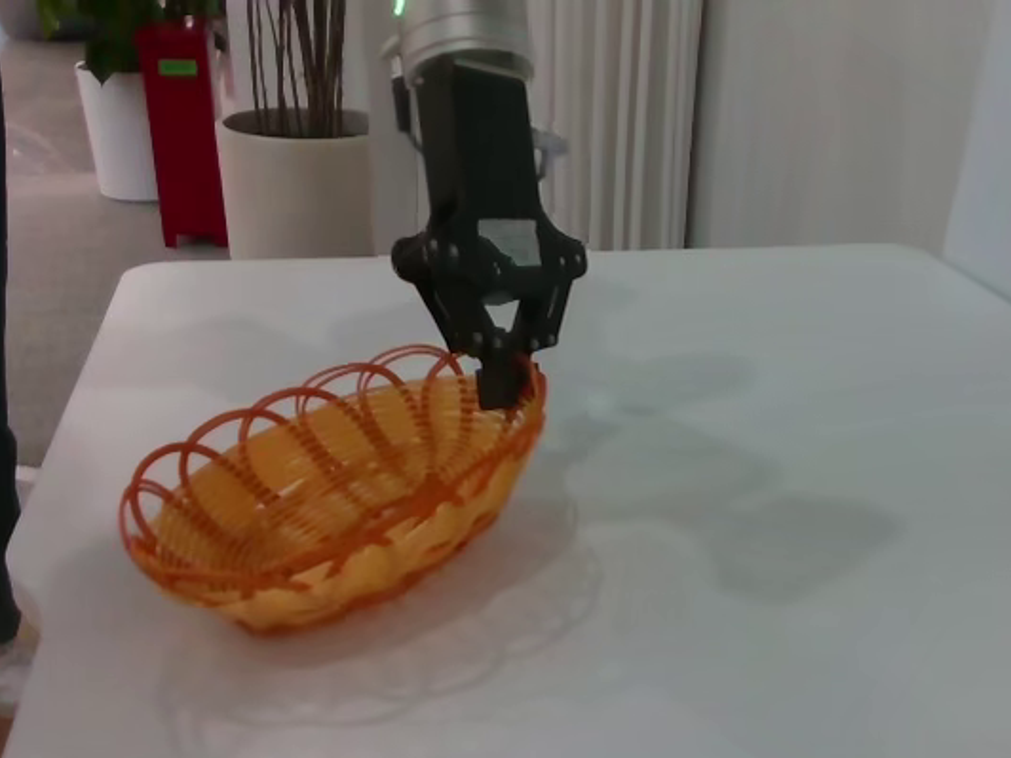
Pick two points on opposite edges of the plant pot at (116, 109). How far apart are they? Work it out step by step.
Actual size ≈ 36.2 cm
Edges: (109, 78), (128, 200)
Size in the image = √((128 − 109)² + (200 − 78)²) = 123 px
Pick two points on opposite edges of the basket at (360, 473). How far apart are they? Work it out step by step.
Actual size ≈ 16.2 cm
Edges: (144, 573), (542, 407)
Size in the image = √((542 − 144)² + (573 − 407)²) = 431 px
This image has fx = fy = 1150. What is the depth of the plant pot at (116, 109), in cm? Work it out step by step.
Depth = focal length × actual size / size in the image = 1150 × 36.2 / 123 = 338.5 cm
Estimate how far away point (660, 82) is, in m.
1.84
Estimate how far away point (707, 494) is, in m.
0.53
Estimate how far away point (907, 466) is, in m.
0.56
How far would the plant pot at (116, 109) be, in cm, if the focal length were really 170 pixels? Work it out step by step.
Depth = focal length × actual size / size in the image = 170 × 36.2 / 123 = 50.0 cm
